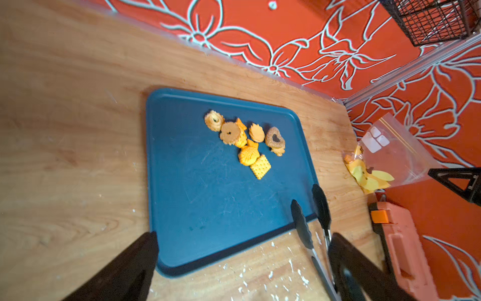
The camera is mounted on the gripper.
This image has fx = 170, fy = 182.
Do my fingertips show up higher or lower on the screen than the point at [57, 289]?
higher

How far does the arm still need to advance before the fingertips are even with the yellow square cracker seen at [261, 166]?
around 23 cm

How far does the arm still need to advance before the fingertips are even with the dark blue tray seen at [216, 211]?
around 14 cm

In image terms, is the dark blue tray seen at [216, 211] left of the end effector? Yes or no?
yes

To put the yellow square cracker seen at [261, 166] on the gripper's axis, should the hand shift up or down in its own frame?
down

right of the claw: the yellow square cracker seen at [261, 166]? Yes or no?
yes

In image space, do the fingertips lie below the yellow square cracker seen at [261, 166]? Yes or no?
yes

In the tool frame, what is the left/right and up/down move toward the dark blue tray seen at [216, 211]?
4 cm to the left, 13 cm down

